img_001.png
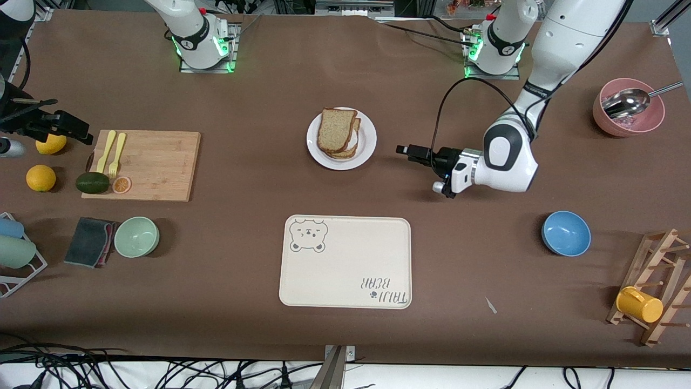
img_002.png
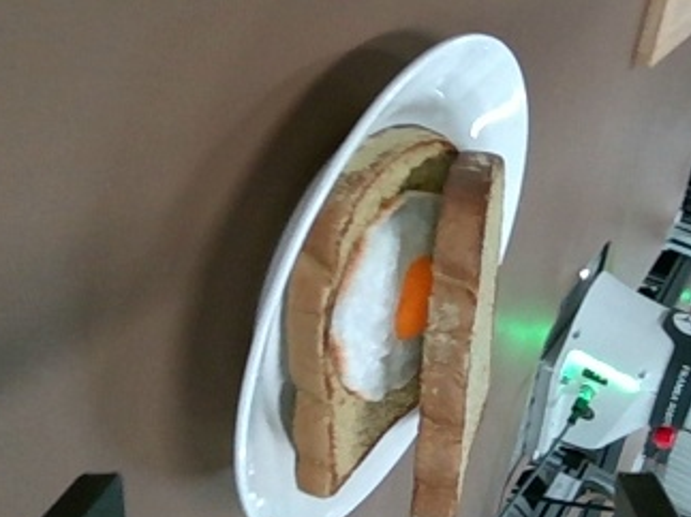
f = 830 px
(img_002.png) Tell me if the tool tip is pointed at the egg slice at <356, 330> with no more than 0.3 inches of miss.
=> Nope.
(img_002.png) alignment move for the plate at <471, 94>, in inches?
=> 1.2 to the right and 3.2 up
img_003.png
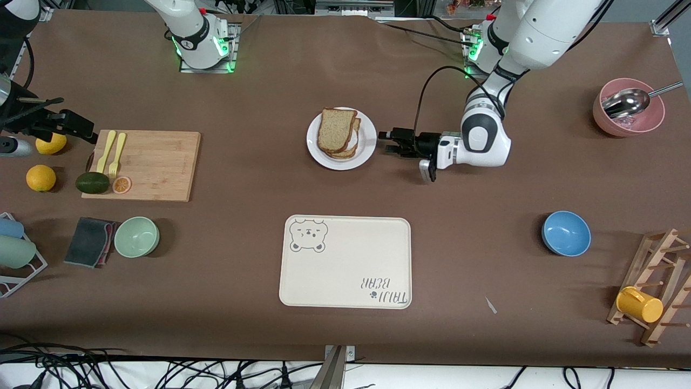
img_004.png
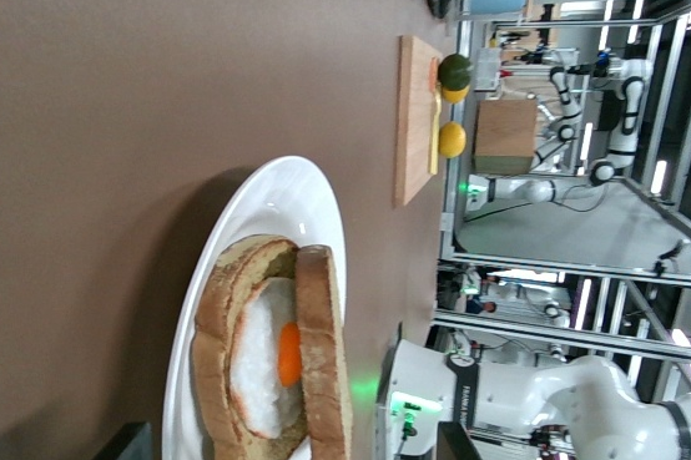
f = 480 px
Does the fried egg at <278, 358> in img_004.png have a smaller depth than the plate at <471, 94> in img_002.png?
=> Yep.
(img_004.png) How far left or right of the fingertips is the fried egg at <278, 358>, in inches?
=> 0.6 to the left
